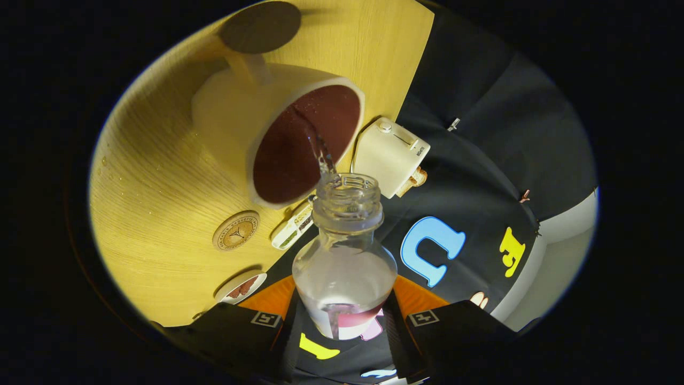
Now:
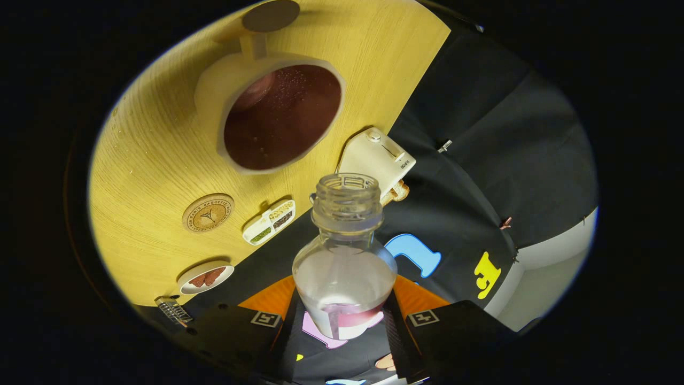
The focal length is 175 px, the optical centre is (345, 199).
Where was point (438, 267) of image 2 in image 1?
[464, 247]
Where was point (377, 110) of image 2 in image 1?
[383, 101]
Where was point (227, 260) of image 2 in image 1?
[259, 268]
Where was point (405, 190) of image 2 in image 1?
[423, 175]
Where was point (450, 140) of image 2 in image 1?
[457, 118]
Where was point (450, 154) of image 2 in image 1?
[460, 132]
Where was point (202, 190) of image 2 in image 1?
[227, 212]
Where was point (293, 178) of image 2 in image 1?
hidden
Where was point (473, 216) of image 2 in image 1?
[492, 193]
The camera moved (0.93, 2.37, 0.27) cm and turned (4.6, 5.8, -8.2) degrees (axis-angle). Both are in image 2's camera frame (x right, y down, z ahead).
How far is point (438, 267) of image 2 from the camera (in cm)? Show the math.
Same point in image 1: (464, 247)
Lens distortion: too large to triangulate
Estimated depth ≈ 72.7 cm
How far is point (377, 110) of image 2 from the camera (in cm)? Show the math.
Same point in image 1: (383, 101)
Lens distortion: too large to triangulate
Estimated depth ≈ 39.3 cm
